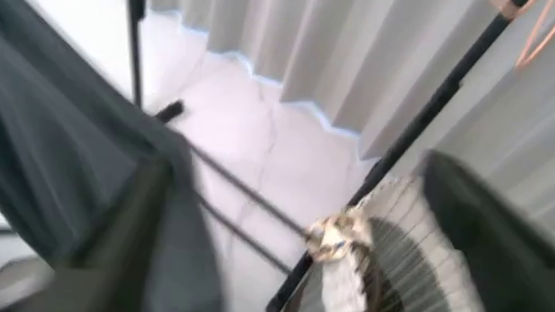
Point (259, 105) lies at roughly 1.49 m from the camera.
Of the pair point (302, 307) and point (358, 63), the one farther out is point (358, 63).
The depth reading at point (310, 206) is 1.25 m.
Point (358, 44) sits 1.26 m from the camera.
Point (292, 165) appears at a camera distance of 1.34 m.
